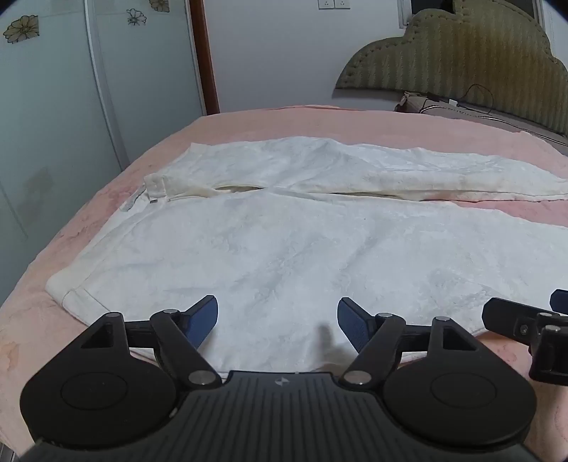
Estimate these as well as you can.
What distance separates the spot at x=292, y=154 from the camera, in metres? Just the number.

0.412

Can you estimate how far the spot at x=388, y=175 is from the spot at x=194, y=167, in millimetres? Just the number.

288

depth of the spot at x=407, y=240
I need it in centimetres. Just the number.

24.1

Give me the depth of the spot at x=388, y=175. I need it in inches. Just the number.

11.7

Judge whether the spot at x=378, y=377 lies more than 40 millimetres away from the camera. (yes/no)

Yes.

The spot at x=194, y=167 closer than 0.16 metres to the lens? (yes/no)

No.

